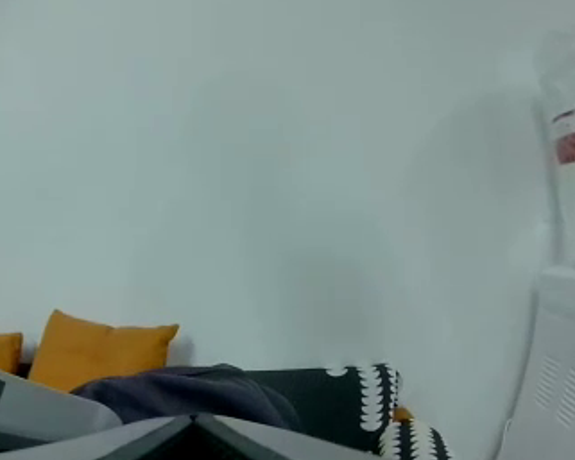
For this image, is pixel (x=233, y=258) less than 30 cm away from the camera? nope
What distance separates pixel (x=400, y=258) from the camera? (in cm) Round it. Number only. 62
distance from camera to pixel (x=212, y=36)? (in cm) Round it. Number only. 60
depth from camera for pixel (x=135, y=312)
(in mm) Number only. 570
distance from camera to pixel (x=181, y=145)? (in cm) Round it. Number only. 59
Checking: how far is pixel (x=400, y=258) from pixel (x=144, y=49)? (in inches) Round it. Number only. 31
